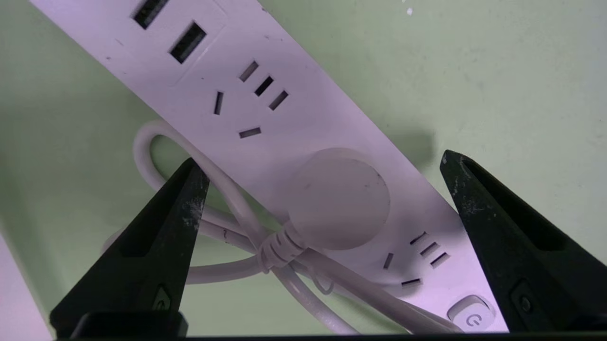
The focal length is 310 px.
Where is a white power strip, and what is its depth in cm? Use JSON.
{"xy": [211, 63], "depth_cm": 8.8}
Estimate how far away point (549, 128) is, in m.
0.130
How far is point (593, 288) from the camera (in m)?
0.065
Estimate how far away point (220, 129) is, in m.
0.094
